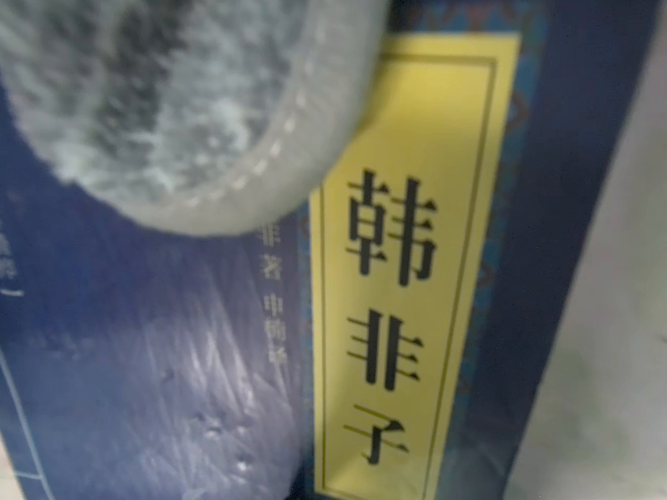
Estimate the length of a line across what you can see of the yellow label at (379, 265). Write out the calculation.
Physical size ≈ 2.9 cm
Edges: (312, 253), (475, 284)
Size in pixels = sqrt((475 - 312)^2 + (284 - 253)^2) = 166 px
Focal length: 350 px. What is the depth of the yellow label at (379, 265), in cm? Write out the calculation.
Depth = focal length * physical size / size in pixels = 350 * 2.9 / 166 = 6.1 cm
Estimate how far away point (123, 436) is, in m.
0.10
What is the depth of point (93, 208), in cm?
7.1
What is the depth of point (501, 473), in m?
0.07
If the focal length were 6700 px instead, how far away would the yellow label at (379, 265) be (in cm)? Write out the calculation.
Depth = focal length * physical size / size in pixels = 6700 * 2.9 / 166 = 117.0 cm
